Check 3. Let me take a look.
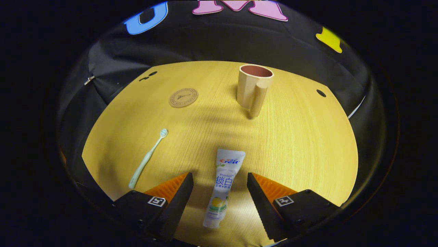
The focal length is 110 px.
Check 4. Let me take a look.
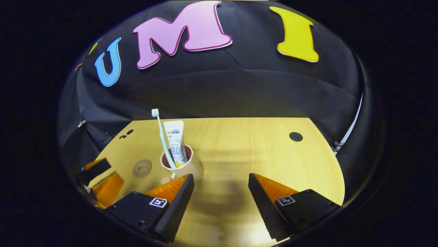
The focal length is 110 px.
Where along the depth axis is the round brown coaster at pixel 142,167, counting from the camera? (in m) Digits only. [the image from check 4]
0.293

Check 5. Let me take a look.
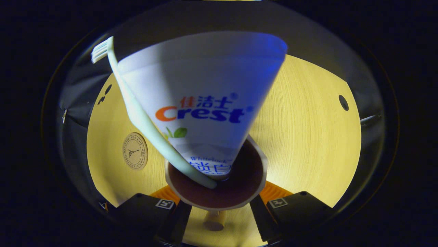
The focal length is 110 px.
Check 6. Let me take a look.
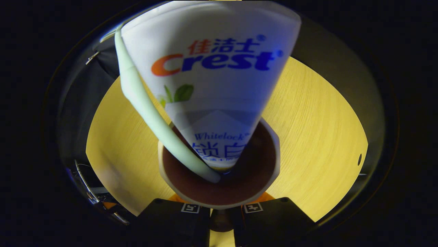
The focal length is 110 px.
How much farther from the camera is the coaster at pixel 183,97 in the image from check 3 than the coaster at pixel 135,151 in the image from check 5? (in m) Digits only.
0.125

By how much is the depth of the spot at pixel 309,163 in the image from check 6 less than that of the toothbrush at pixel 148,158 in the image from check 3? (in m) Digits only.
0.040

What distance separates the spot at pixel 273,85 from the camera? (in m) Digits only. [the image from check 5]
0.185

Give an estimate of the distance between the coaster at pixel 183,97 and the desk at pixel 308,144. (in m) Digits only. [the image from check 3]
0.373

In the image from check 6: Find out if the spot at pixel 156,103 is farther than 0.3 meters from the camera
no

